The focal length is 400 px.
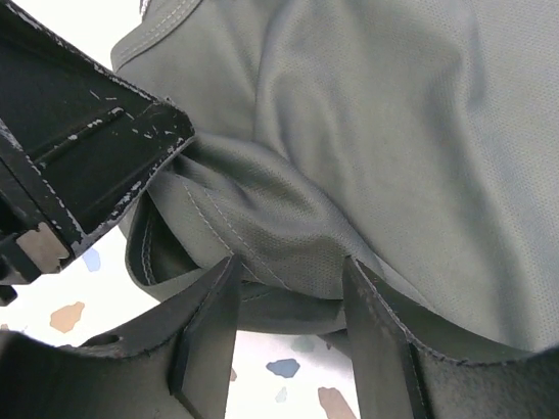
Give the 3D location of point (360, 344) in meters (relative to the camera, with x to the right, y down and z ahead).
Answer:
(0.022, 0.038, 0.110)

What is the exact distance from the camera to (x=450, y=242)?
16.8 cm

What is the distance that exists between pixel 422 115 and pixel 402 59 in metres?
0.026

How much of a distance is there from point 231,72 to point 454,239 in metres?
0.132

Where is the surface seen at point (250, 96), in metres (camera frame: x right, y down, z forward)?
(-0.014, -0.055, 0.199)

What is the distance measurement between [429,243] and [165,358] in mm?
136

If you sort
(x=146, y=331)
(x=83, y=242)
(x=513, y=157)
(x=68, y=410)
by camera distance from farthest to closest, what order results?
(x=513, y=157), (x=83, y=242), (x=146, y=331), (x=68, y=410)

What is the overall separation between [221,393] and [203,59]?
0.516ft

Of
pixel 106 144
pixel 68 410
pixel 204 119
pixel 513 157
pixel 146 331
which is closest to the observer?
pixel 68 410

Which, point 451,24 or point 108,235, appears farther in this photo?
point 108,235

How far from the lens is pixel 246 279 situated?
0.164 metres

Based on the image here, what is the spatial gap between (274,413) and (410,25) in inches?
7.26

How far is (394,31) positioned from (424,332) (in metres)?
0.139

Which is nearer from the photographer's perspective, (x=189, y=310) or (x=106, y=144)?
(x=189, y=310)

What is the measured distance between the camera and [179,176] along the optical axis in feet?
0.535

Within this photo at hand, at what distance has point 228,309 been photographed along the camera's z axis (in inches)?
4.73

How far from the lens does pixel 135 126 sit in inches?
5.40

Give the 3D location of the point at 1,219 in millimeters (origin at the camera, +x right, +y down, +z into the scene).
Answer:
(-59, 2, 86)

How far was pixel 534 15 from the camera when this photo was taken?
0.538 feet

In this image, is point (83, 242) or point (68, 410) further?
point (83, 242)

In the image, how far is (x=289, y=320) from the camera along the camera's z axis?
165 millimetres

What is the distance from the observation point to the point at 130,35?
0.649 feet

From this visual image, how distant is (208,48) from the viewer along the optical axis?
20.1 centimetres
